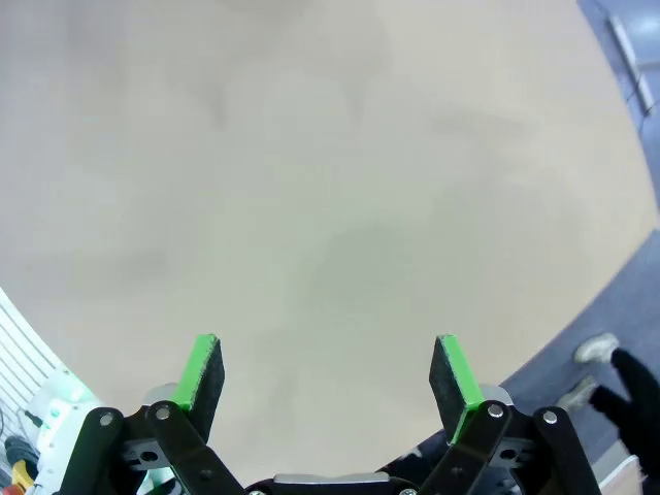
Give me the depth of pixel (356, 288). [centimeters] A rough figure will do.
30 centimeters
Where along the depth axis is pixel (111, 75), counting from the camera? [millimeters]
225 millimeters
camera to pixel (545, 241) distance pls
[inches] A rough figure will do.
12 inches
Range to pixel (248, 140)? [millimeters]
256 millimeters
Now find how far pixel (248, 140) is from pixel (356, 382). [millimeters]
225 millimeters
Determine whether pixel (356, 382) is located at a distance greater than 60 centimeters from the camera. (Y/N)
N
